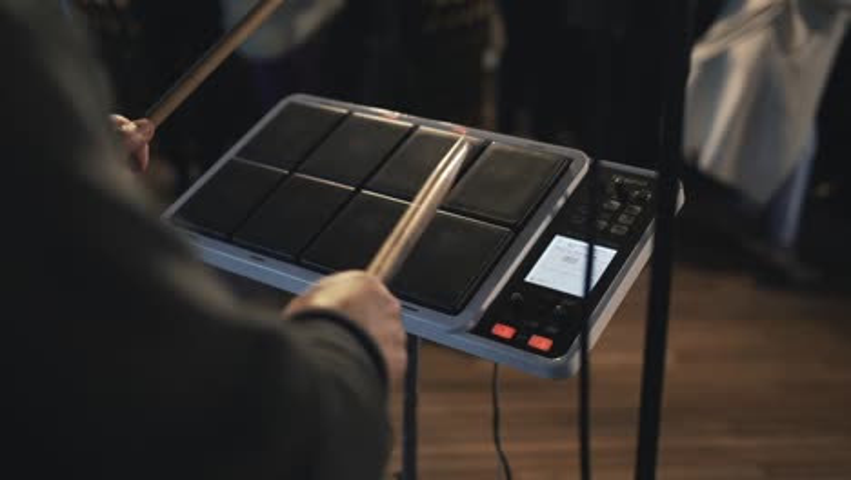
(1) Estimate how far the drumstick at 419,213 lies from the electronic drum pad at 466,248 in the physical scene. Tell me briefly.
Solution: About 0.12 m.
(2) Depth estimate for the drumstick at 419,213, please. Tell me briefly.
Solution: Estimated at 1.49 m.
